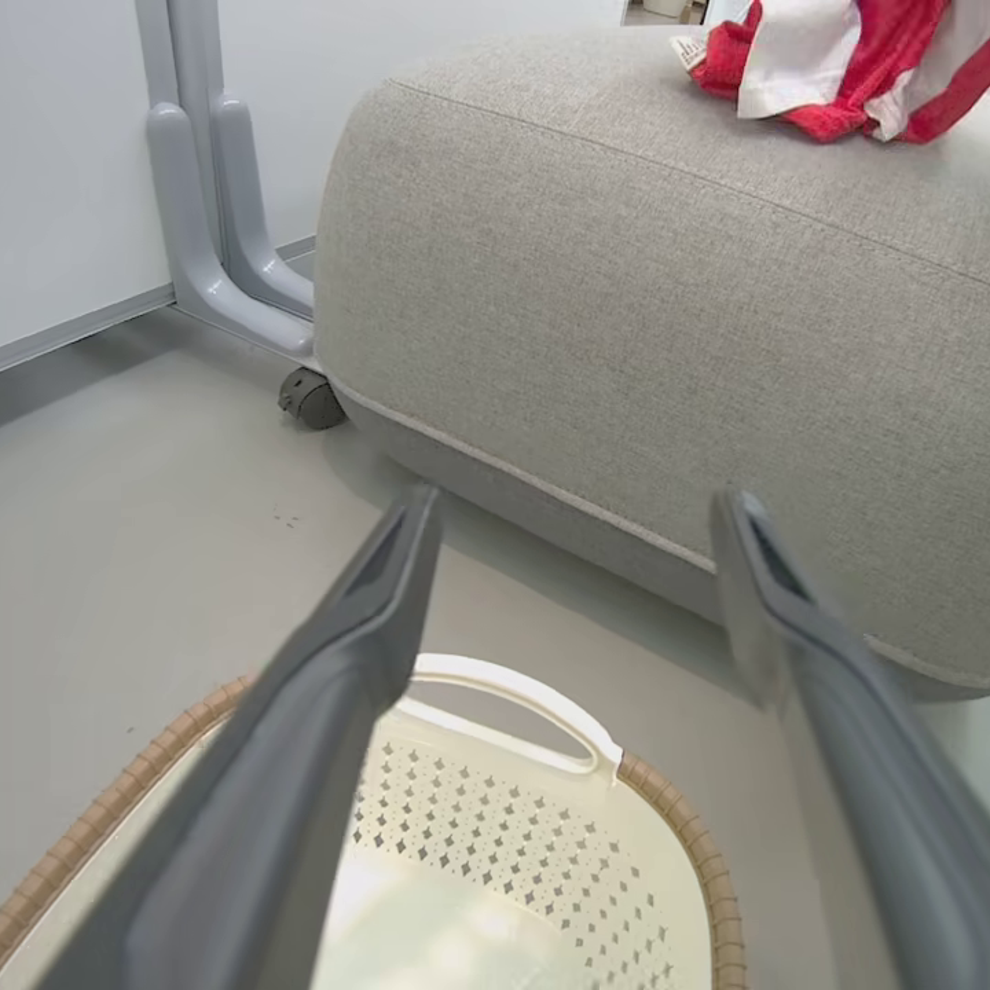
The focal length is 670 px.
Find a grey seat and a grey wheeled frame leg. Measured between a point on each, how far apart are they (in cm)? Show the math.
Grey seat: at (777, 318), depth ≈ 34.2 cm
Grey wheeled frame leg: at (246, 206), depth ≈ 65.4 cm
Offset across the image ≈ 45.4 cm
Depth offset = 65.4 - 34.2 = 31.2 cm
Total distance = √(offset across the image² + depth offset²) = √(45.4² + 31.2²) = 55.1 cm
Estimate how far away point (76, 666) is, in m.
0.416
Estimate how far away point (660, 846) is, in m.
0.279
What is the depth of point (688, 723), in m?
0.470
